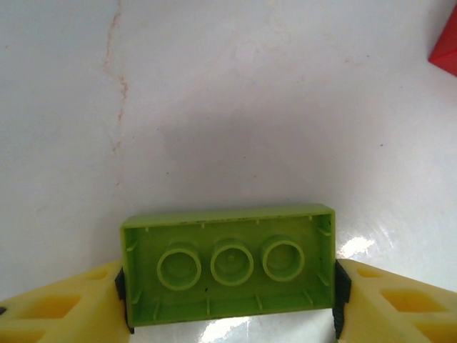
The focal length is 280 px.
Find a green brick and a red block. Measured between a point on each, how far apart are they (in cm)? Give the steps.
Green brick: pixel (197, 266), depth ≈ 8.2 cm
Red block: pixel (443, 56), depth ≈ 9.1 cm
Difference across the image ≈ 10.3 cm
Depth difference = 9.1 - 8.2 = 0.9 cm
Straight-line distance = sqrt(difference across the image^2 + depth difference^2) = sqrt(10.3^2 + 0.9^2) = 10.3 cm
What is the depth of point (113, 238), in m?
0.092
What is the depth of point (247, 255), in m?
0.083
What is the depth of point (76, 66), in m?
0.085
